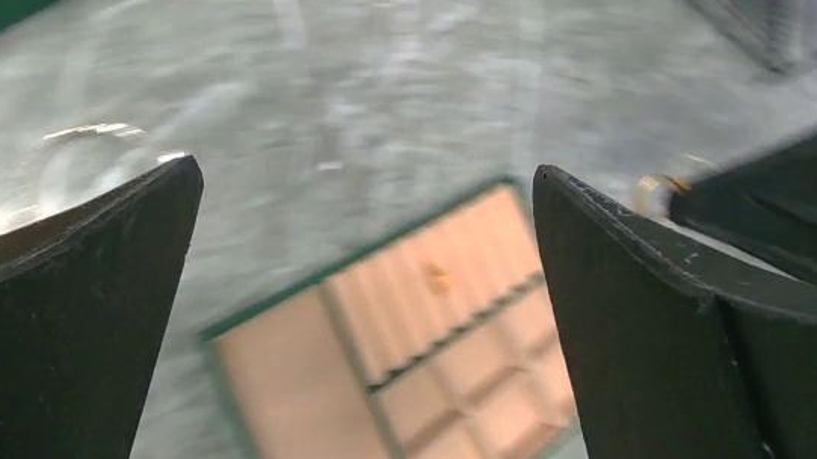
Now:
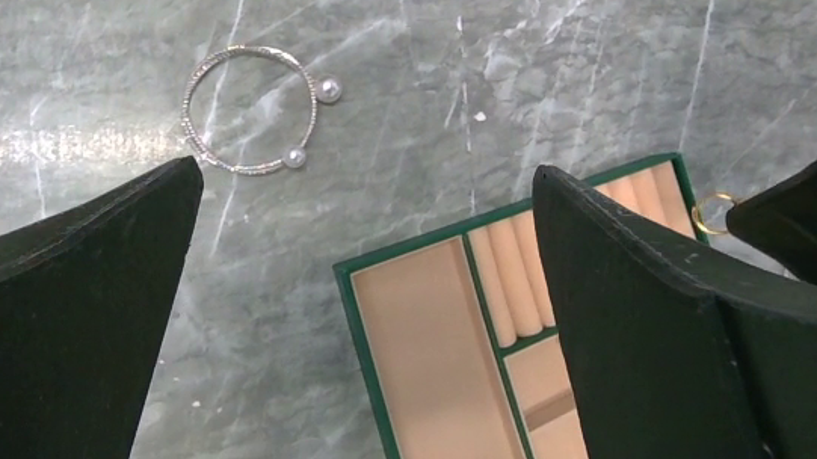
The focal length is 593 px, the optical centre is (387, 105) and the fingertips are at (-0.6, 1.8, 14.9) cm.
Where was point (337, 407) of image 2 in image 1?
out of view
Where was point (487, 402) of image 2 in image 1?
[365, 441]
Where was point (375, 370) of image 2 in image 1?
[250, 432]
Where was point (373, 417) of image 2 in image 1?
out of view
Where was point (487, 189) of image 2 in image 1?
[343, 234]
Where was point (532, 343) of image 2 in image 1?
[402, 377]
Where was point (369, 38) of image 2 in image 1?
[211, 103]
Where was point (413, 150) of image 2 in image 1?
[266, 207]
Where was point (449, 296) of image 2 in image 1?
[318, 342]
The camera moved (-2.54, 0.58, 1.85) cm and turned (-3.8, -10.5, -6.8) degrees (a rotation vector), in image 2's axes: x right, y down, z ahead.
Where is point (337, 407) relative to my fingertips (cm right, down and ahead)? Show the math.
Same point in image 1: out of view, so can't triangulate
Estimated depth ≈ 29.6 cm
Right of the camera = (x - centre x) · depth / focal length = (337 - 387) · 29.6 / 593 = -2.5 cm
Down from the camera = (y - centre y) · depth / focal length = (407 - 105) · 29.6 / 593 = 15.1 cm
Offset = (right, down, depth) - fingertips = (-2.5, 15.1, 29.6) - (-0.6, 1.8, 14.9) = (-1.9, 13.3, 14.7) cm
Would the fingertips close on that exact spot? no
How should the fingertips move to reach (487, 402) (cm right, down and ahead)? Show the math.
Same point in image 1: (365, 441)
Lens distortion: small
Corrected for the turn = (365, 441) rotated by (3.8, 10.5, 6.8) degrees = (437, 394)
Parallax in x = 437 - 487 = -50 px
Pixels from centre = 437 - 387 = 50 px
Depth = (focal length · move right - pixels from centre · move ahead) / parallax = (593 · (-2.54) - 50 · 1.85) / (-50) = (-1506.22 - 92.5) / (-50) = -1598.72 / (-50) = 32.0 cm
Right of the camera ≈ 5.4 cm
Down from the camera ≈ 16.2 cm
Offset = (right, down, depth) - fingertips = (5.4, 16.2, 32.0) - (-0.6, 1.8, 14.9) = (6.0, 14.4, 17.1) cm
Would the fingertips close on that exact spot? no
